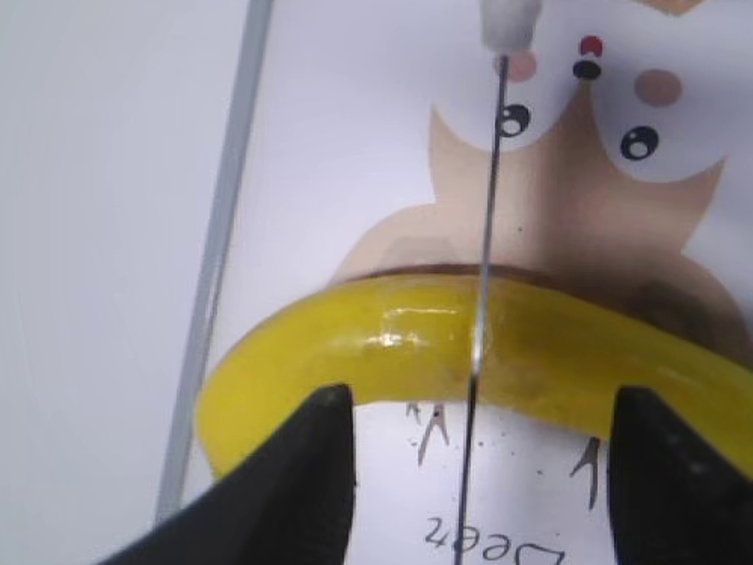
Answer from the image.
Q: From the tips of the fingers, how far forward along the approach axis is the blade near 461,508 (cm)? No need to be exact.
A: 8
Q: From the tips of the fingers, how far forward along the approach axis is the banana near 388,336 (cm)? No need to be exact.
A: 7
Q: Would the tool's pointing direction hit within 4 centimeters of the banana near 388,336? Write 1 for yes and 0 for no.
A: 1
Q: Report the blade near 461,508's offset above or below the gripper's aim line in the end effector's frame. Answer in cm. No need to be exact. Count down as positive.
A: 8
